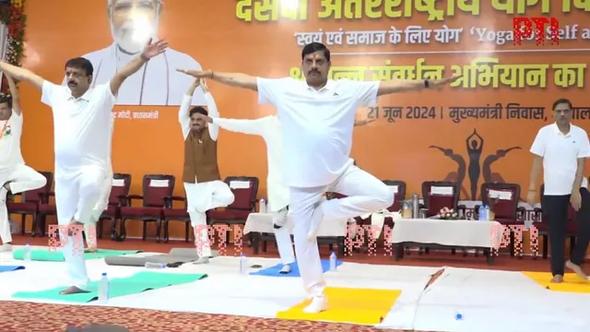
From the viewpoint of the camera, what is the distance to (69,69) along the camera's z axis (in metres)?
4.93

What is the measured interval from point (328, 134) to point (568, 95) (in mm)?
6670

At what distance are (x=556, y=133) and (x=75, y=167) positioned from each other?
4184 millimetres

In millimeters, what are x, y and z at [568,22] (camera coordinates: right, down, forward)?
(3952, -2073, 9953)

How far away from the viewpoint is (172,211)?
1020cm

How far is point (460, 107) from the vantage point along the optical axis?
1030 cm

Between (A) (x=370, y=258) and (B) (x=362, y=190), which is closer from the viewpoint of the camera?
(B) (x=362, y=190)

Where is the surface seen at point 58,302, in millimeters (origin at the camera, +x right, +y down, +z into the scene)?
(-1605, 929, 4672)

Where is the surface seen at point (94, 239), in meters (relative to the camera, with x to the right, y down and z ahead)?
(-2.54, 0.93, 8.71)

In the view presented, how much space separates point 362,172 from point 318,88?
2.09ft

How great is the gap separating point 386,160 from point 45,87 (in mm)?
6308

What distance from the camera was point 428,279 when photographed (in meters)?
6.59

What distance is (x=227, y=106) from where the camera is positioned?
436 inches

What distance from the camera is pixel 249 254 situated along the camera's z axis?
9.17 m

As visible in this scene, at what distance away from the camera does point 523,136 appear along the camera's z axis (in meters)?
10.0

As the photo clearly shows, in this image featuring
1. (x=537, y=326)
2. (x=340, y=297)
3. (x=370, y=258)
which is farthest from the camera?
(x=370, y=258)

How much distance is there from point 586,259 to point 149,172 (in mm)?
6812

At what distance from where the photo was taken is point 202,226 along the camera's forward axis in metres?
7.70

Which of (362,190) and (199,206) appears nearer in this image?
(362,190)

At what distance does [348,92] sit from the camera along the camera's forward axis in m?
4.54

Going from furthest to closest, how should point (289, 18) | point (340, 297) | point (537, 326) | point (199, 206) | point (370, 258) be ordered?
point (289, 18) → point (370, 258) → point (199, 206) → point (340, 297) → point (537, 326)

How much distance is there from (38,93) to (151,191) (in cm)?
295
